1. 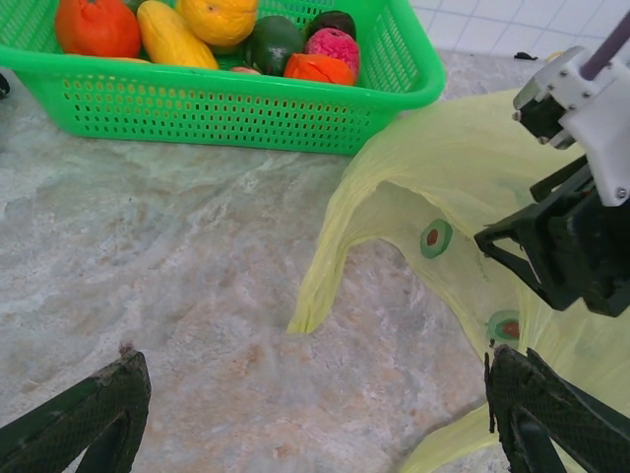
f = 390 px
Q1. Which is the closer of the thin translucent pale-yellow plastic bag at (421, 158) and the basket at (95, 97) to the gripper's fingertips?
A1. thin translucent pale-yellow plastic bag

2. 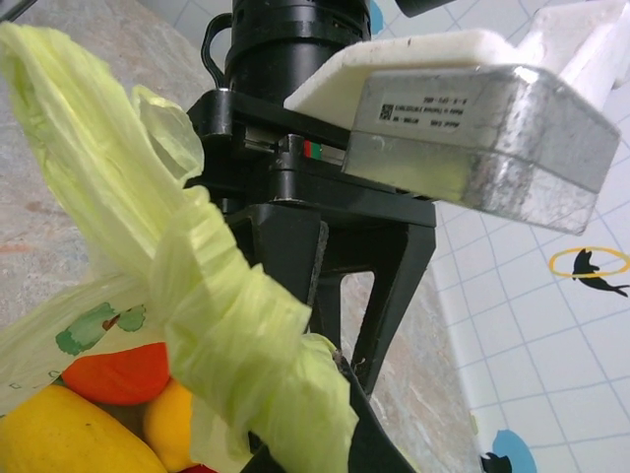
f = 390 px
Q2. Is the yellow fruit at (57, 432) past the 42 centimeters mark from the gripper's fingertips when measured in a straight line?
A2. no

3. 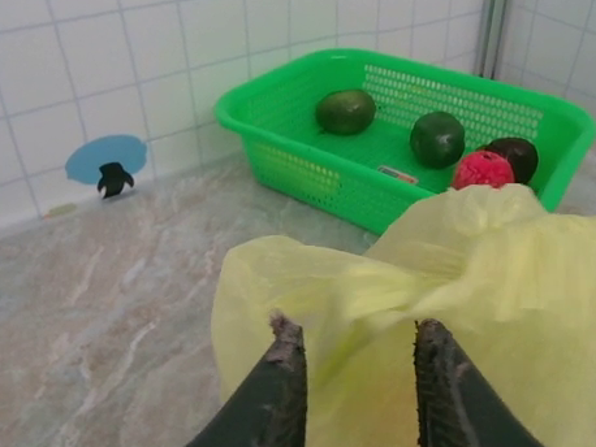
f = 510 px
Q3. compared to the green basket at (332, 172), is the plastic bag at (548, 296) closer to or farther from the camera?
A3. closer

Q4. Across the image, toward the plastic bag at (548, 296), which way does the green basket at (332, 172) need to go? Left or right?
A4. right

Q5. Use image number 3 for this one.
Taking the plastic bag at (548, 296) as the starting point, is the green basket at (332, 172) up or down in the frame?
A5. up

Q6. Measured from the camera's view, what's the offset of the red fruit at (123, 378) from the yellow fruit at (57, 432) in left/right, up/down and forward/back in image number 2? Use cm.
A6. right by 1.7 / up by 1.6 / forward by 4.2

